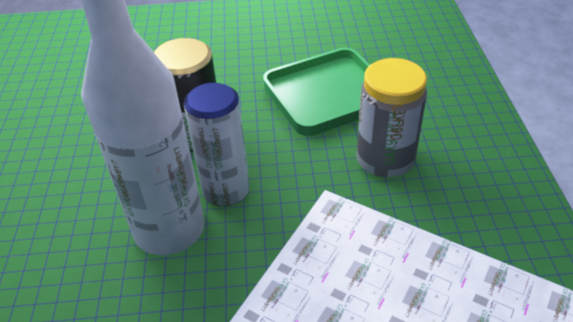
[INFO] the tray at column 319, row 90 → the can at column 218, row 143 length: 10 inches
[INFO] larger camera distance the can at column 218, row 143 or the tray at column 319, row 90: the tray
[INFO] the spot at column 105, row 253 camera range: 23 inches
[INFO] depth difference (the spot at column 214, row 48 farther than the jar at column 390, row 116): 10 inches
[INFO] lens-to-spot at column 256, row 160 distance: 27 inches
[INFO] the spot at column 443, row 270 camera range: 22 inches
